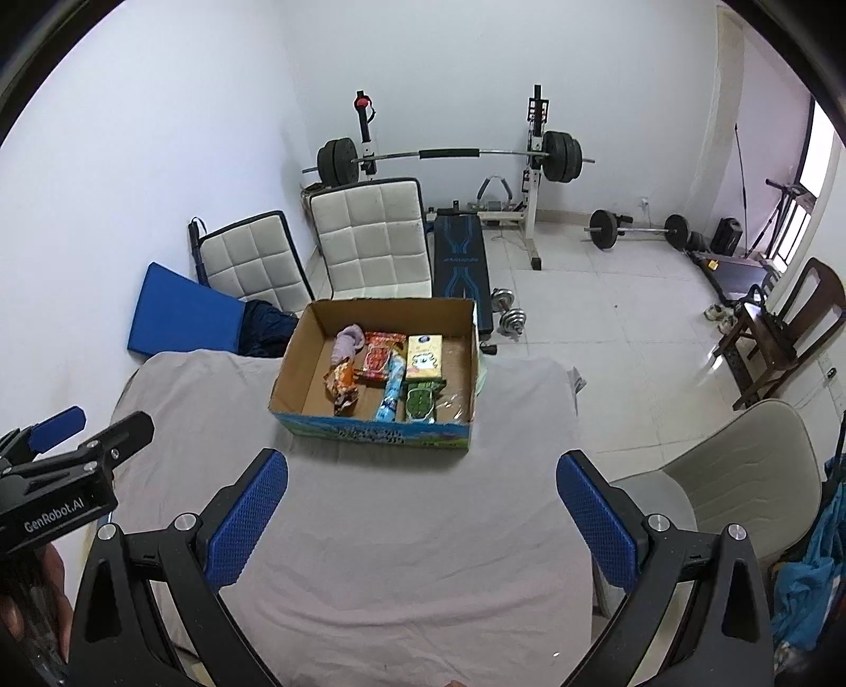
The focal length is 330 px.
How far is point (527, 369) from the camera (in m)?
0.601
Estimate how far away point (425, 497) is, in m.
0.474
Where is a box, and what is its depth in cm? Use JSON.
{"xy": [301, 404], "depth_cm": 57.1}
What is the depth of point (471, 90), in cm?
136.3
